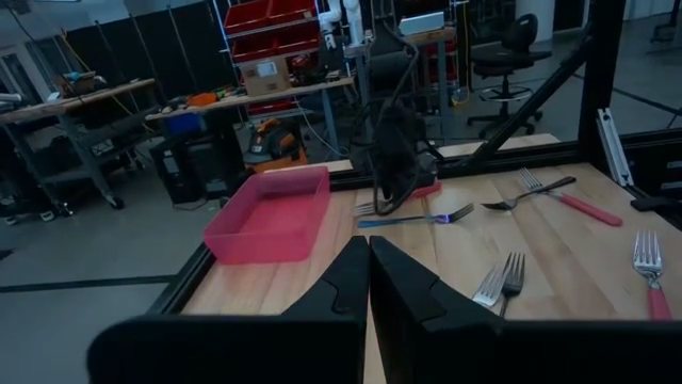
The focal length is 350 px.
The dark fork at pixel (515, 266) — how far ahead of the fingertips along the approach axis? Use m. 0.309 m
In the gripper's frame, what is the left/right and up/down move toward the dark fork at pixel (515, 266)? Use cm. right by 22.2 cm; down by 19.3 cm
